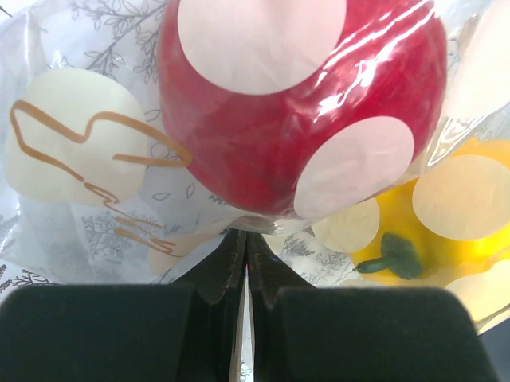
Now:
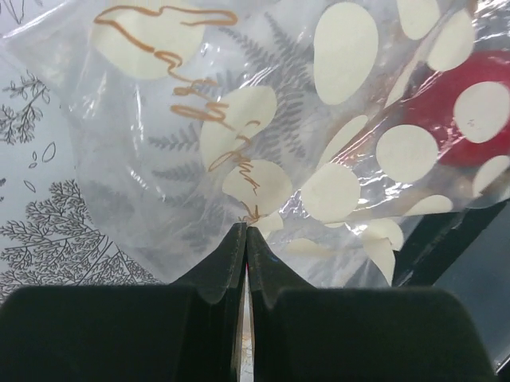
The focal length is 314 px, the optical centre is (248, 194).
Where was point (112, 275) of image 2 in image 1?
hidden
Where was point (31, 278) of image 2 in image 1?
hidden
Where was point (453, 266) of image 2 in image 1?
out of view
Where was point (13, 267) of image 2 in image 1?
hidden
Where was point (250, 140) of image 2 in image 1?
hidden
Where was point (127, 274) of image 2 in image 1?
hidden
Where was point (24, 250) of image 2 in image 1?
hidden
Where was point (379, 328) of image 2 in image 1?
on the gripper
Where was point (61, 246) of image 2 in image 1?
hidden
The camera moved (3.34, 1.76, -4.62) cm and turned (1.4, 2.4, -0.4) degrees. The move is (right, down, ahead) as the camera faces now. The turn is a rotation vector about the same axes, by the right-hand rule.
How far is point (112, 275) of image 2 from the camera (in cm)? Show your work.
Same point in image 1: hidden, so can't triangulate
Estimated depth ≈ 20.0 cm
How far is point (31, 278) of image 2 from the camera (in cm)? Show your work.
Same point in image 1: hidden, so can't triangulate
Estimated depth ≈ 18.0 cm
